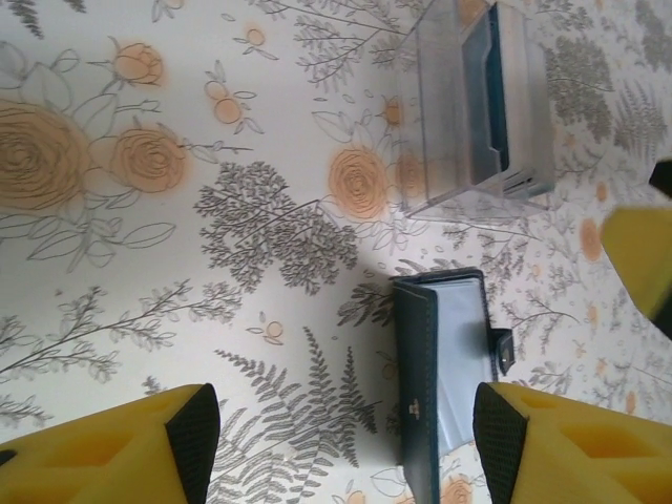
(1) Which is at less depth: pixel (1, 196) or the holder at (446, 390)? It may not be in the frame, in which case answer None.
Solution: Pixel (1, 196).
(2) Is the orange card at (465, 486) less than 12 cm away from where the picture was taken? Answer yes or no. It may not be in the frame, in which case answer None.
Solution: None
